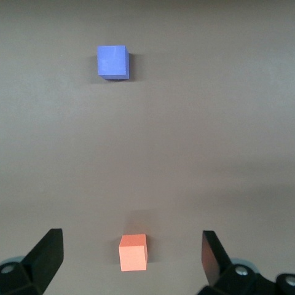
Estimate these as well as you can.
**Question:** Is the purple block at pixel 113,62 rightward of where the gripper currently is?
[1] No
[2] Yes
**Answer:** [1]

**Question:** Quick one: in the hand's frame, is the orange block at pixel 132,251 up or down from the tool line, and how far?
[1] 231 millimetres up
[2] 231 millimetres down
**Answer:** [2]

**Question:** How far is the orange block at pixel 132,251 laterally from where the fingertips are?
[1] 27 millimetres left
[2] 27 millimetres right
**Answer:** [1]

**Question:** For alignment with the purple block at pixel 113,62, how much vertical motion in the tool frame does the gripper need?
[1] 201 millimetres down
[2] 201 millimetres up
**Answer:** [2]

